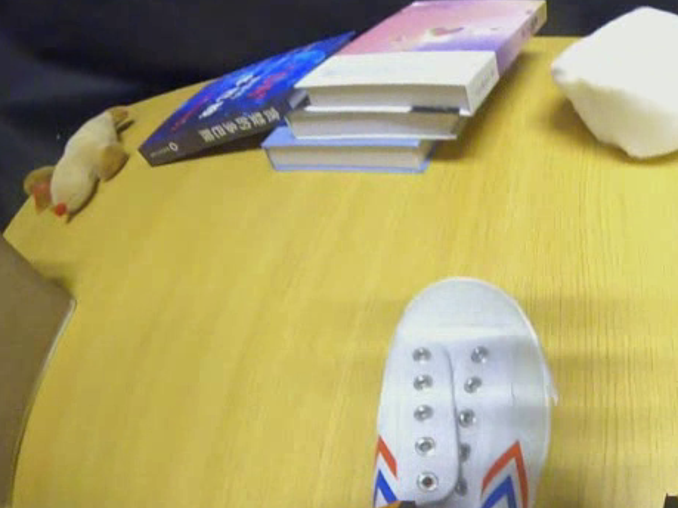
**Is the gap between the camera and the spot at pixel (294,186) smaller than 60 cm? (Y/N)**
Y

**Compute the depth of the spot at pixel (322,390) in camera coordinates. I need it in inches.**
Approximately 11.4 in

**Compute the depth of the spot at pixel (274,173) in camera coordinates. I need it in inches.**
Approximately 19.4 in

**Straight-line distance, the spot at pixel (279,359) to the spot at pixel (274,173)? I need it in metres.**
Approximately 0.243 m

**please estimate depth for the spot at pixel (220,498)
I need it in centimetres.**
Approximately 26.7 cm

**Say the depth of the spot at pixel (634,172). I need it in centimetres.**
Approximately 32.2 cm

